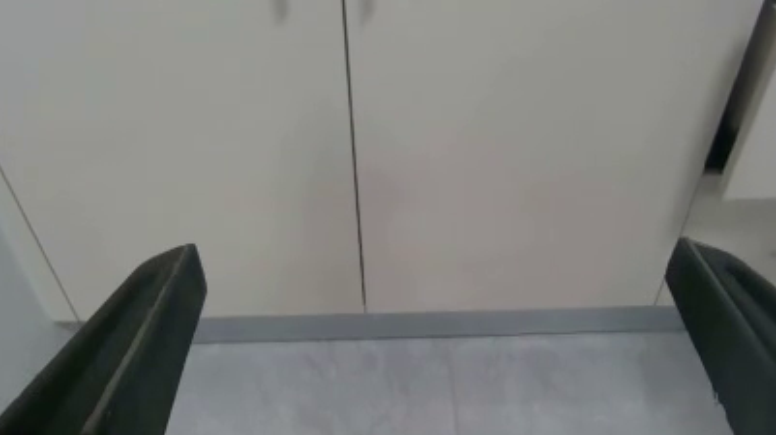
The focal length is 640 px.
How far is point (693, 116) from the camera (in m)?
0.70
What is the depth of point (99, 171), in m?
0.76
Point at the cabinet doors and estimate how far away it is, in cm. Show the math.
Position in the image: (550, 109)
Opposite edges: (355, 122), (715, 122)
Size in the image = 715 - 355 = 360 px
True size ≈ 40.4 cm
Distance = focal length * true size / size in the image = 640 * 40.4 / 360 = 71.8 cm
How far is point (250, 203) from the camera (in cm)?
79.4
